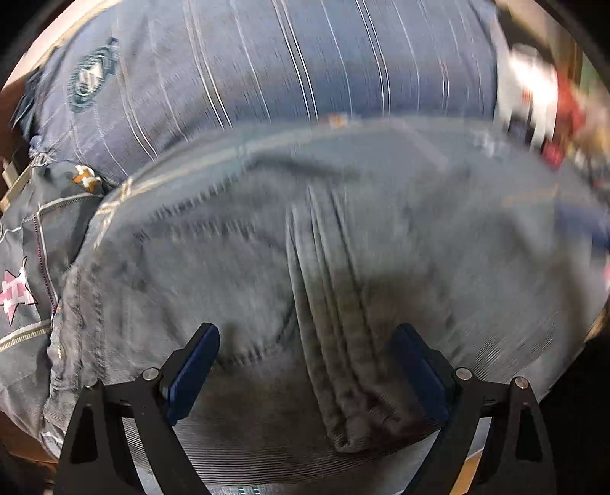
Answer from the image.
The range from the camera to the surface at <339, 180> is 18.4 cm.
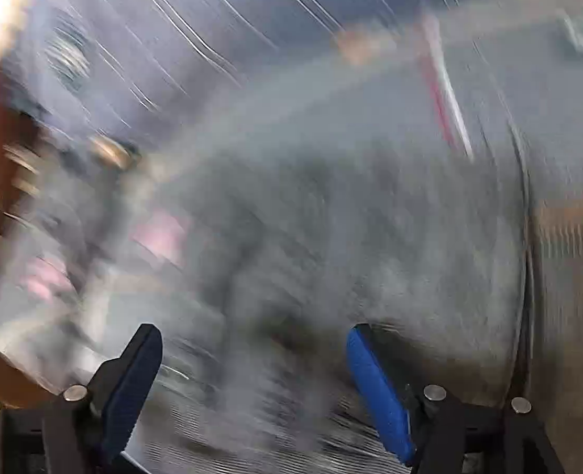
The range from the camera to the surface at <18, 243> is 51.0 cm.
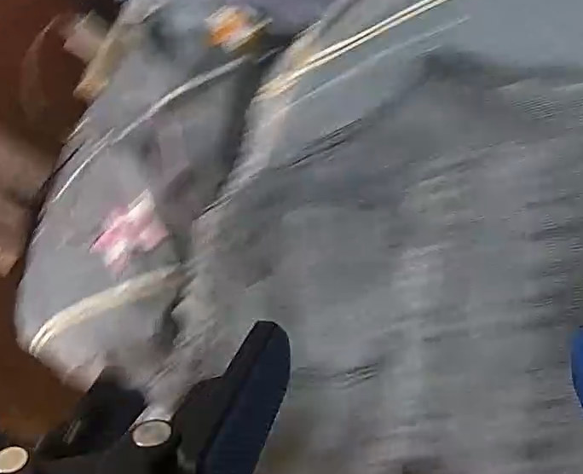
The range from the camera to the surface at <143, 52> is 64.8 cm.
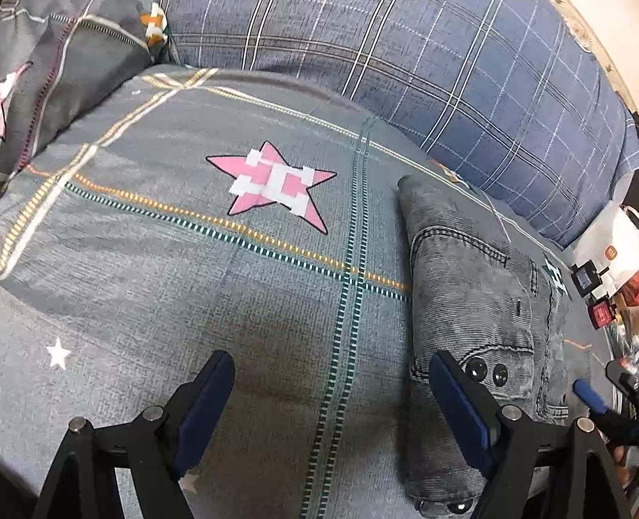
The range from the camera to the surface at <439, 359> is 9.8 cm.
